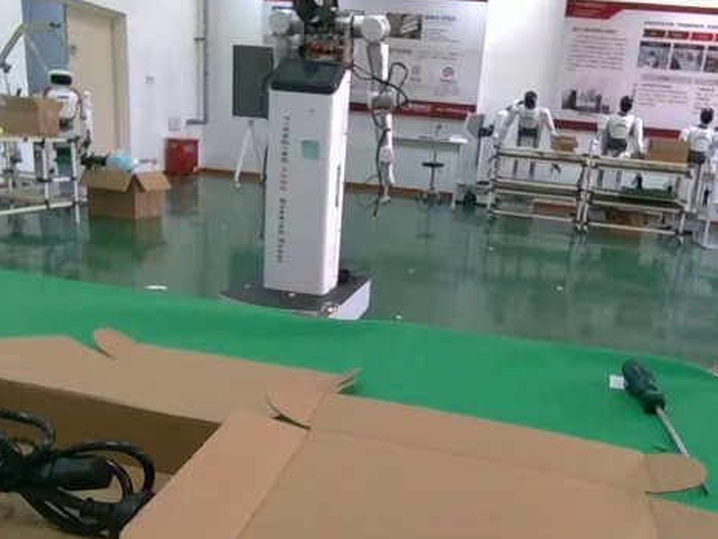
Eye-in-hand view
Q: Range to point (570,56) in m? Format: JSON
A: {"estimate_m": 6.33}
Q: Range to point (357,209) in m? Format: JSON
A: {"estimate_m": 6.19}
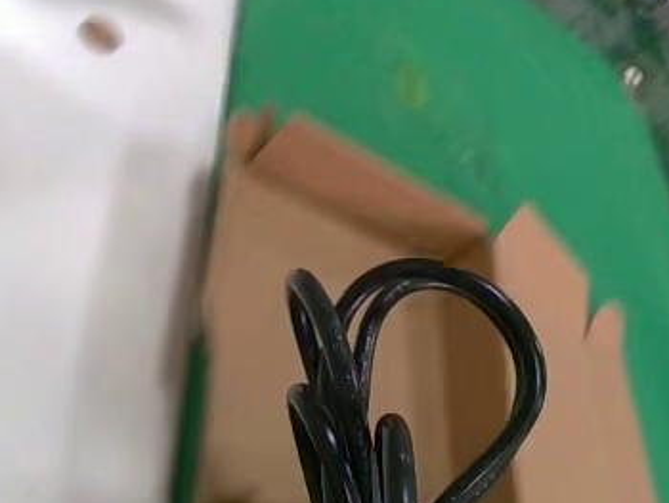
Q: Range to point (44,394) in m? Format: JSON
A: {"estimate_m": 0.35}
Q: Range to point (291,226) in m? Format: JSON
A: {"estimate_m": 0.49}
